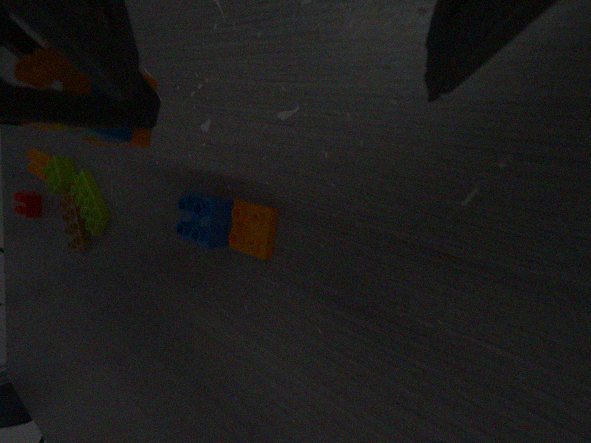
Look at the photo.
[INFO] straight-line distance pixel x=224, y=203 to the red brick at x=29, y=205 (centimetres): 41.1
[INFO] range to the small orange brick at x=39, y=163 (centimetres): 40.9
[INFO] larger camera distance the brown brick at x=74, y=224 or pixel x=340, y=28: brown brick at x=74, y=224
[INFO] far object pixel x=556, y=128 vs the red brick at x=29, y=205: red brick at x=29, y=205
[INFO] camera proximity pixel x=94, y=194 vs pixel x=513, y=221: pixel x=513, y=221
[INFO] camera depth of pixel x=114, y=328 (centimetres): 34.4
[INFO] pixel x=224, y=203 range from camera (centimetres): 21.0
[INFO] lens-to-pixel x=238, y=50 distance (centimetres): 22.5
